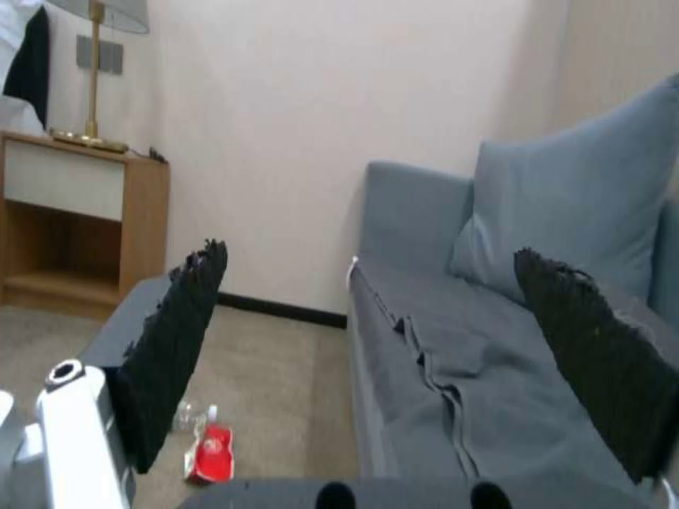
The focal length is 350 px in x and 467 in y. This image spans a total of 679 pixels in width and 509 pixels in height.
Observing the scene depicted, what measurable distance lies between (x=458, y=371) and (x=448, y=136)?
118.0cm

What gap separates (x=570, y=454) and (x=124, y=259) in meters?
1.305

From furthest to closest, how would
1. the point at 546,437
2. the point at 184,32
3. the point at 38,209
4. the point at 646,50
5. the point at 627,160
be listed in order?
the point at 184,32 → the point at 38,209 → the point at 646,50 → the point at 627,160 → the point at 546,437

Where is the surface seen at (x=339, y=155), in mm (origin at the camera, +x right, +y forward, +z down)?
(-3, 1501, -326)

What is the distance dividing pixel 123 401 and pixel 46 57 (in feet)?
6.088

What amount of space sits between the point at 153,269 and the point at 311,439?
36.25 inches

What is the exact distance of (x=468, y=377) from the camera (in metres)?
0.490

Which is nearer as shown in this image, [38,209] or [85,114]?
[38,209]

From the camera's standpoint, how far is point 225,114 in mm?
1465

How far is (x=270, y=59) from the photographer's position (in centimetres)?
144.7

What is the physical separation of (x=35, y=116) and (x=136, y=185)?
1.822 ft

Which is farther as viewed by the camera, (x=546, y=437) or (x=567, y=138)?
(x=567, y=138)

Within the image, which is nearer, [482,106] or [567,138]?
[567,138]

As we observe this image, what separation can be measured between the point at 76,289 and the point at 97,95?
64.0 centimetres

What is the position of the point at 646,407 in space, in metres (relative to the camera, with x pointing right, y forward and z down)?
(0.066, 0.074, 0.024)

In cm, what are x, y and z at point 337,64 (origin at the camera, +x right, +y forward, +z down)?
(-1.1, 145.8, -60.7)

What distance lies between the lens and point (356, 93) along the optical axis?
1.474 meters

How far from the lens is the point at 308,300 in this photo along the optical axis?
1562 millimetres

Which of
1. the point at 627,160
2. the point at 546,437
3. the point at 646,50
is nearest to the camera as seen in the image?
the point at 546,437

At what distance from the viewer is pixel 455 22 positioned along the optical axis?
144.7cm

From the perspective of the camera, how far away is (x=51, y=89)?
4.638 ft

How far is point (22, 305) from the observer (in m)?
1.180

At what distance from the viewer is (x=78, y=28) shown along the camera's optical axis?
1.395 m
